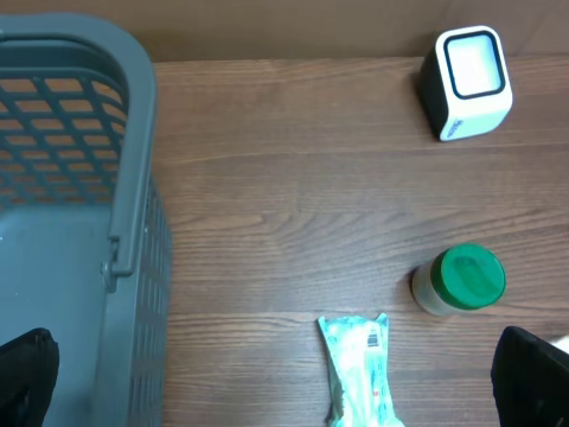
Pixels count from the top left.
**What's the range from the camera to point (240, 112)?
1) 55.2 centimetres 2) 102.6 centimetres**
1) 55.2 centimetres

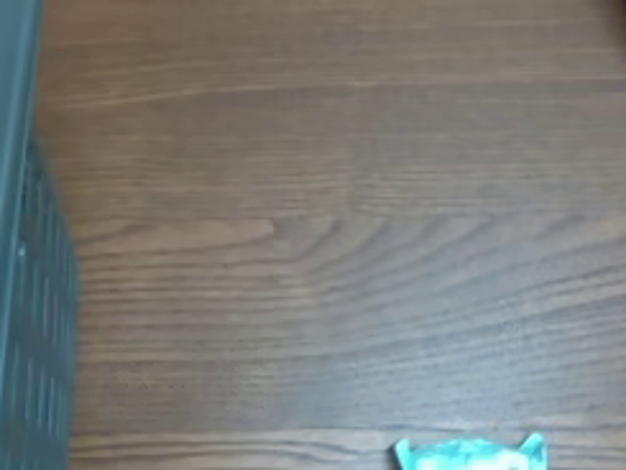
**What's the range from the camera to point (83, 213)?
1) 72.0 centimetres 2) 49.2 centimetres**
2) 49.2 centimetres

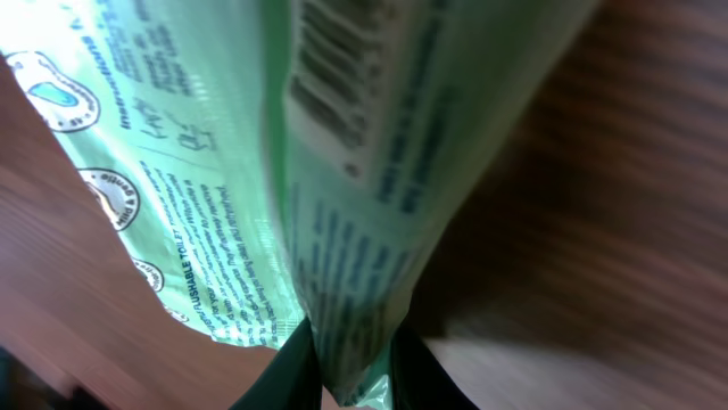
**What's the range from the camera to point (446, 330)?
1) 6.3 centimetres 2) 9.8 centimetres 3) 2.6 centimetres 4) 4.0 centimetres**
2) 9.8 centimetres

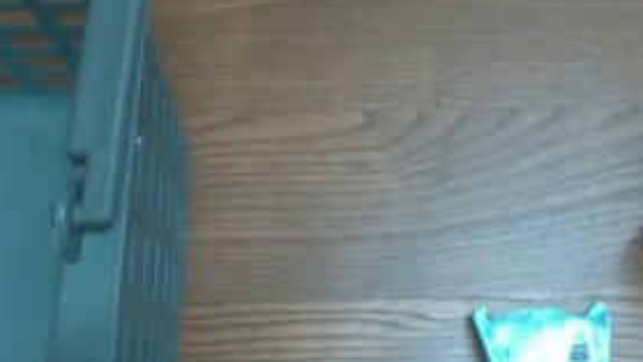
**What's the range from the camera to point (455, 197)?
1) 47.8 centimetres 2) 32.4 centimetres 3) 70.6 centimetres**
1) 47.8 centimetres

